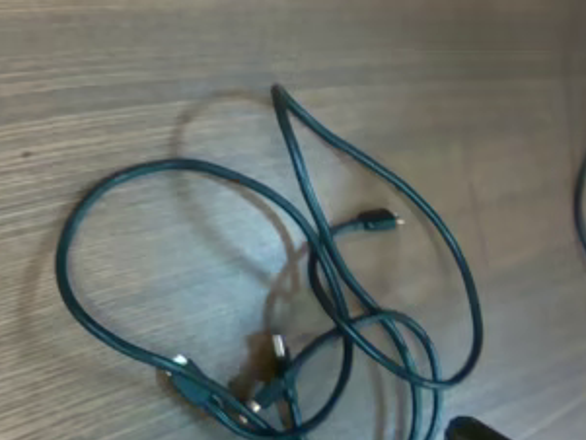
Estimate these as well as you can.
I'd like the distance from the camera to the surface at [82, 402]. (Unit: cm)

It's about 28.8 cm away.

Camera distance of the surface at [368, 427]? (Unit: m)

Maybe 0.400 m.

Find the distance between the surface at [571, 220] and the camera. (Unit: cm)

The surface at [571, 220] sits about 57.3 cm away.

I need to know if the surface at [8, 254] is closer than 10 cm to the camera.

no

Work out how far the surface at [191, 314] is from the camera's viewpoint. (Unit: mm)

The camera is 332 mm from the surface at [191, 314].

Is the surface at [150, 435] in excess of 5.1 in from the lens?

yes

